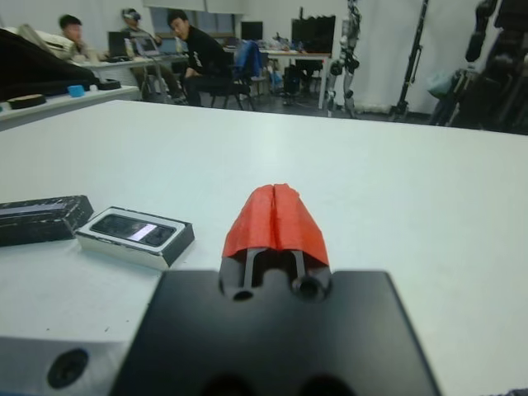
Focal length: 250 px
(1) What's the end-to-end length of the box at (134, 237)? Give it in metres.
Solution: 0.107 metres.
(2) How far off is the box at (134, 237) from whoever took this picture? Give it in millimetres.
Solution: Roughly 234 millimetres from the viewpoint.
